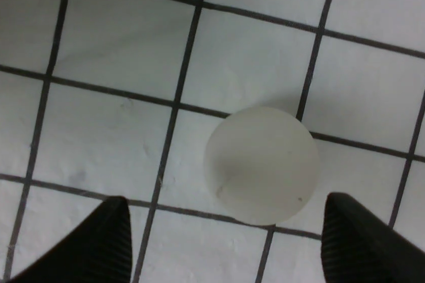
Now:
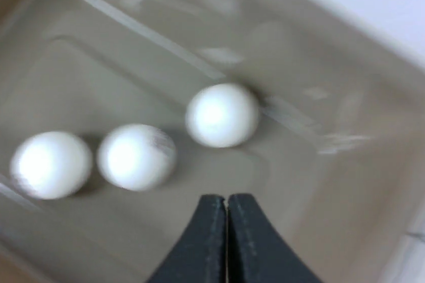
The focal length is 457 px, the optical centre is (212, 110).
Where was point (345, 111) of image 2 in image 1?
out of view
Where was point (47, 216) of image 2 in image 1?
out of view
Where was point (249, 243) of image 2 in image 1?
on the gripper
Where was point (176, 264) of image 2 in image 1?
on the gripper
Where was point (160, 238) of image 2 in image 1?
out of view
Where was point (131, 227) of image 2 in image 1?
out of view
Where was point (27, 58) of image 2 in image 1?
out of view
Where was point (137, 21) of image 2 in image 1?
out of view
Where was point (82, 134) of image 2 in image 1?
out of view
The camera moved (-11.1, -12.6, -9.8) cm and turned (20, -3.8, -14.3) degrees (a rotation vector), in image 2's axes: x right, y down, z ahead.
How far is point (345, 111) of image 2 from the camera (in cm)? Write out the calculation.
In image 1: out of view, so can't triangulate
Depth by eye ≈ 27.8 cm
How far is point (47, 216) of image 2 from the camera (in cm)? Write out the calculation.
In image 1: out of view, so can't triangulate
Depth by eye ≈ 28.1 cm
